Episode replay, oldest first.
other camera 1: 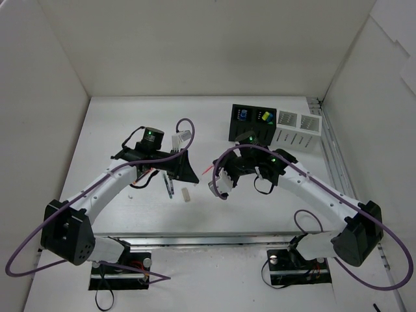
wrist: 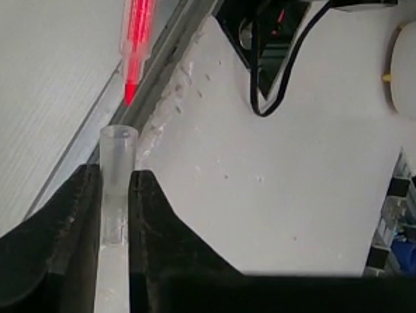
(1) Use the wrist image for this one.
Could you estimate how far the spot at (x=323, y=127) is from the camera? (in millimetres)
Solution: 670mm
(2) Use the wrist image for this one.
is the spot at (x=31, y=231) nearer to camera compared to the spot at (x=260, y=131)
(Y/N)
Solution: Y
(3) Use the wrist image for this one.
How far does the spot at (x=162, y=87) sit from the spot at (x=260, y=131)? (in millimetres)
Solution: 155mm
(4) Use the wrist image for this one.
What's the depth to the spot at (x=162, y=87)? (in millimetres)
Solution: 429mm
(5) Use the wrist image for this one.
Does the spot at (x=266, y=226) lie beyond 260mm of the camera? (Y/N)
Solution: Y
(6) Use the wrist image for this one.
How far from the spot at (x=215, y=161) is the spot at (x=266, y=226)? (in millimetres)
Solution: 122mm
